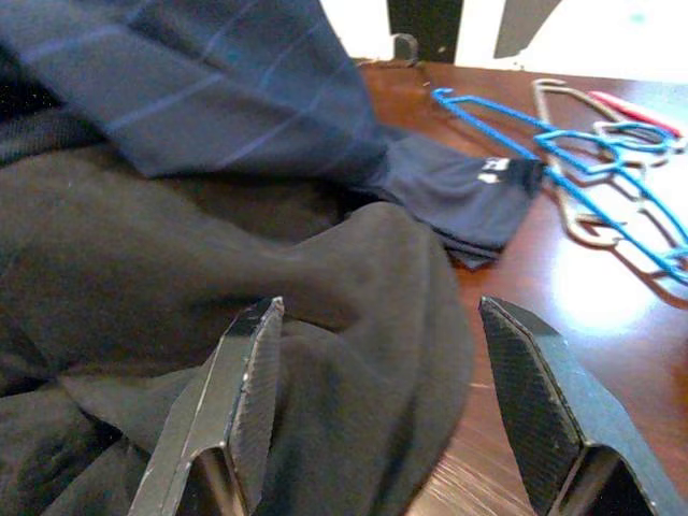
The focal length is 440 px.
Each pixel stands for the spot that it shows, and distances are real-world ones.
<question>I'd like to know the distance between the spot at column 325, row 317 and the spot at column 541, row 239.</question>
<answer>approx 8.2 in</answer>
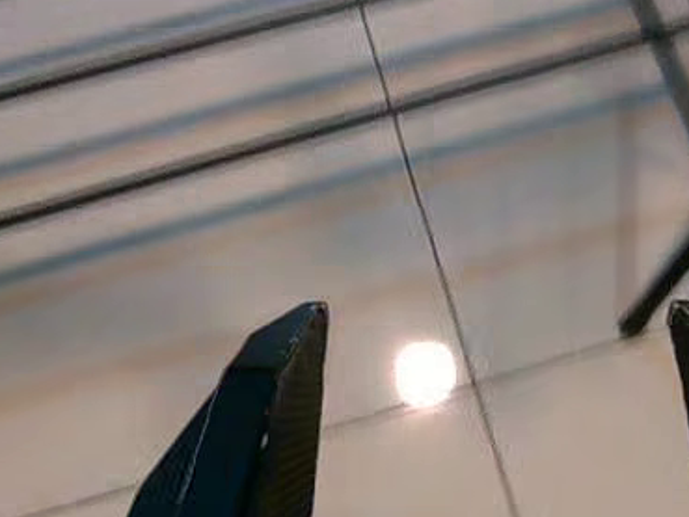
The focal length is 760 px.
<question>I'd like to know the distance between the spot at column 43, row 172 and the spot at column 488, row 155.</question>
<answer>approx 17.0 in</answer>
